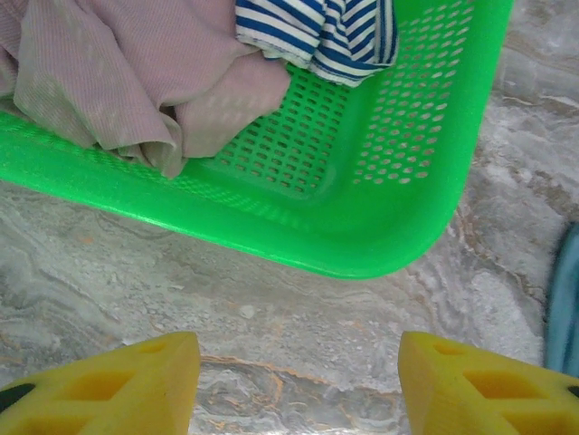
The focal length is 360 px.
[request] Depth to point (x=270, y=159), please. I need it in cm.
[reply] 26.1 cm
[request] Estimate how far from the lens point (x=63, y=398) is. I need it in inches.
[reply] 2.4 in
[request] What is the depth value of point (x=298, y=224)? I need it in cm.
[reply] 24.0 cm
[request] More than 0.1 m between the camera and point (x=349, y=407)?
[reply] yep
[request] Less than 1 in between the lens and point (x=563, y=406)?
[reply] nope
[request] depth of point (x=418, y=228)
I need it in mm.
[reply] 194 mm
